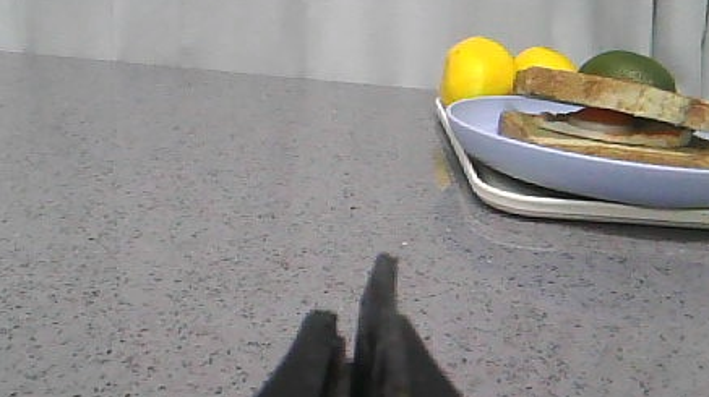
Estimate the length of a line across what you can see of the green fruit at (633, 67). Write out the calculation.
Real span ≈ 6.8 cm
Opposite edges: (590, 59), (672, 76)
Apparent span = √((672 − 590)² + (76 − 59)²) = 84 px
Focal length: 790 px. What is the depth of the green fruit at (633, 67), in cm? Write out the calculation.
Depth = focal length × real span / apparent span = 790 × 6.8 / 84 = 64.0 cm
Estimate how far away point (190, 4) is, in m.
0.756
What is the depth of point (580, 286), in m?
0.389
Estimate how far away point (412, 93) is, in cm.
77.2
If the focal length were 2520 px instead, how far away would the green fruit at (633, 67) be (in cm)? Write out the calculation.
Depth = focal length × real span / apparent span = 2520 × 6.8 / 84 = 204.0 cm
